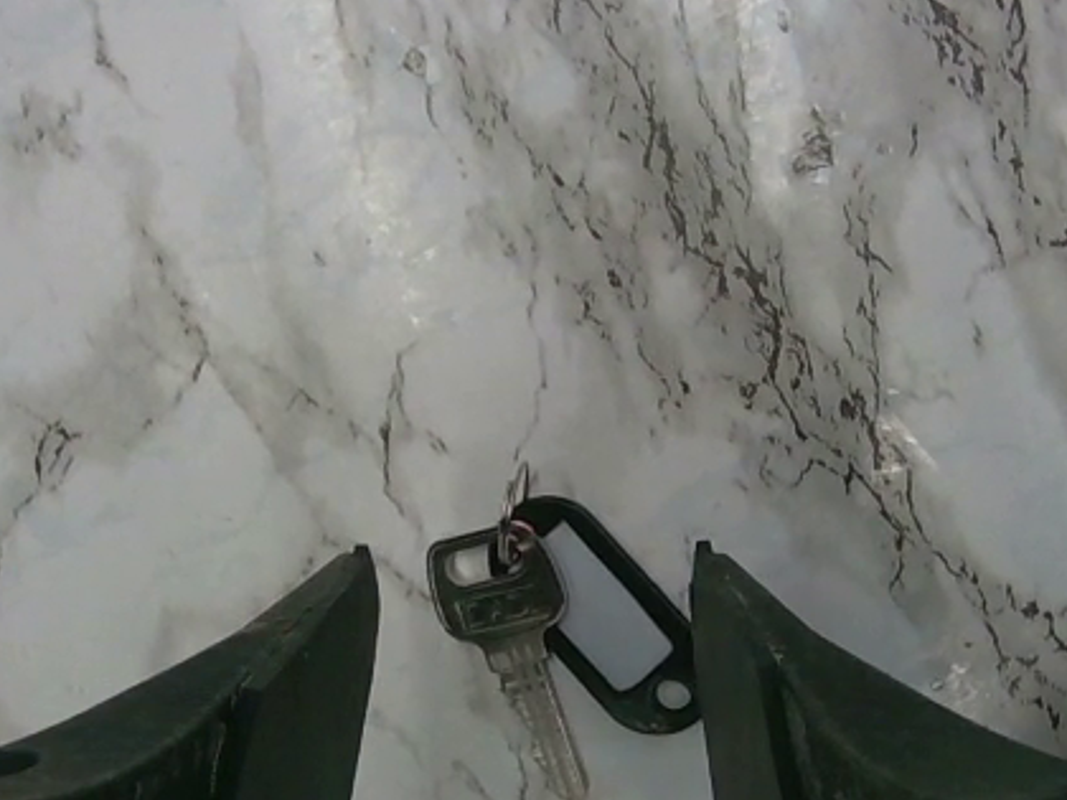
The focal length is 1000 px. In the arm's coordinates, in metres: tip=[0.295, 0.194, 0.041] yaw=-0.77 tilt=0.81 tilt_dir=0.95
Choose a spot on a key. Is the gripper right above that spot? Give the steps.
Key: at (501, 610)
Spot straight below the gripper: (563, 544)
Gap right in the picture ≈ -0.011 m
Gap up in the picture ≈ -0.012 m
Picture right, in the arm's axes = (cos(yaw), sin(yaw)) = (cos(-0.77), sin(-0.77)) = (0.718, -0.696)
Picture up, in the arm's axes = (-sin(yaw), cos(yaw)) = (0.696, 0.718)
Move = gap right * picture right + gap up * picture up = -0.011 * (0.718, -0.696) + (-0.012) * (0.696, 0.718) = (-0.016, -0.001) m
Target = tip + move = (0.295, 0.194) + (-0.016, -0.001) = (0.279, 0.193) m
Distance to move = sqrt((-0.016)^2 + (-0.001)^2) = 0.016 m
Lined up (within 0.02 m)? 0.016 < 0.02, so yes
